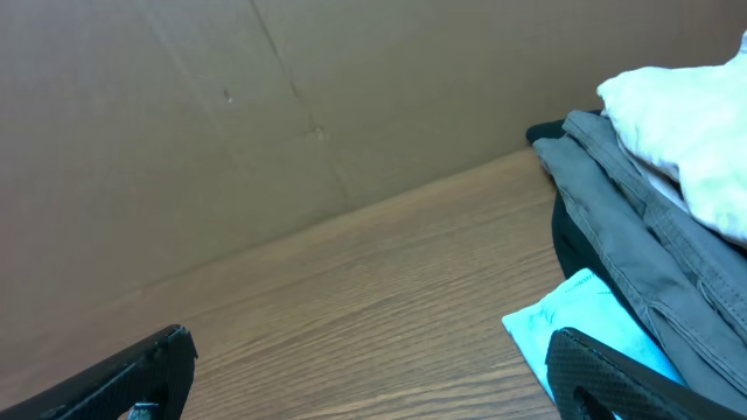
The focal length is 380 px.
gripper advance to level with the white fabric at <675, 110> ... 29.5 centimeters.
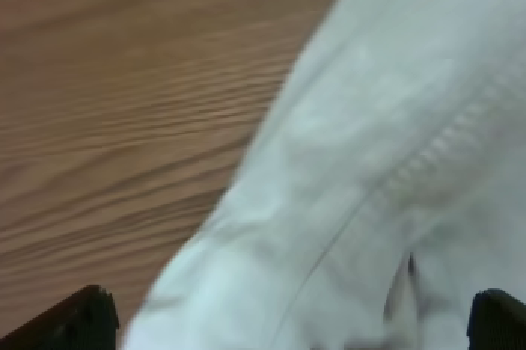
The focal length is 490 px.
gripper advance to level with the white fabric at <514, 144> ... 12.3 centimeters.
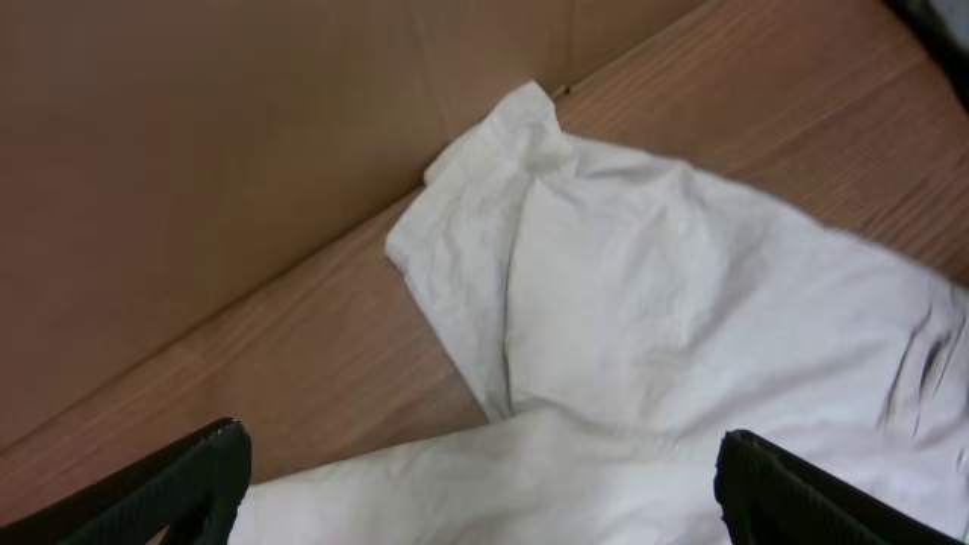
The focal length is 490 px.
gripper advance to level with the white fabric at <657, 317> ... 28.0 centimeters.
